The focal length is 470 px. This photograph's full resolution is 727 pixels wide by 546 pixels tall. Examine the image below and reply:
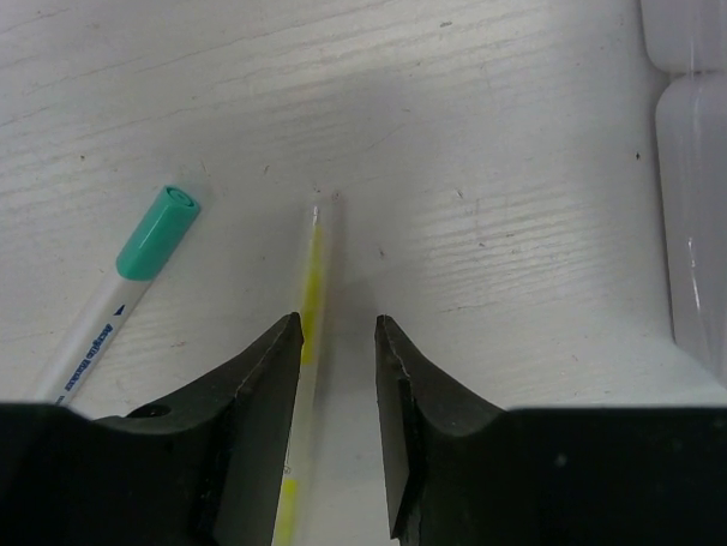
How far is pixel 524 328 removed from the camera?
6.24 inches

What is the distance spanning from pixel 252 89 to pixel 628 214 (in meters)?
0.120

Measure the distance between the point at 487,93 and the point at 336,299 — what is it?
7.8 cm

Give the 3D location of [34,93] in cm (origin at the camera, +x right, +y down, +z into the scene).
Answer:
(-9.8, -5.3, 13.7)

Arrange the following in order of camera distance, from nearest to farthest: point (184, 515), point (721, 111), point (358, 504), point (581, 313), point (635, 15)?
1. point (184, 515)
2. point (721, 111)
3. point (635, 15)
4. point (581, 313)
5. point (358, 504)

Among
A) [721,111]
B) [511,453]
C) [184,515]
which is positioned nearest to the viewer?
[511,453]

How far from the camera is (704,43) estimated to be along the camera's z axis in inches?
4.24

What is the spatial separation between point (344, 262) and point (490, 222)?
0.047m

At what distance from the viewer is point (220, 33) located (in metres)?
0.131

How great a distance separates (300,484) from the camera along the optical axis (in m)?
0.181

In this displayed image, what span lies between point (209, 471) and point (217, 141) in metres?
0.107

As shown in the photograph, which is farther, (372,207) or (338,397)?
(338,397)

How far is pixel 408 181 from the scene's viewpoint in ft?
0.471

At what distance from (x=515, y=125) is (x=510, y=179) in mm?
16

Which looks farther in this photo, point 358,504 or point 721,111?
point 358,504

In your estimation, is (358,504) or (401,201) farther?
(358,504)

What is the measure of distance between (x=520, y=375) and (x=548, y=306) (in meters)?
0.027

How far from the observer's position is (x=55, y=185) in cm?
14.5

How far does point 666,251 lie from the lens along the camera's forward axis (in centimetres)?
14.9

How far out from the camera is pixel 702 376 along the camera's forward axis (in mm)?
164

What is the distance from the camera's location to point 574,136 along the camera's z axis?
139 mm

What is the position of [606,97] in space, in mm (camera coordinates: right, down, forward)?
(70, -50, 135)

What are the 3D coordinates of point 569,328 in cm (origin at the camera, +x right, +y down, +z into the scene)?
(6.9, 1.9, 15.8)
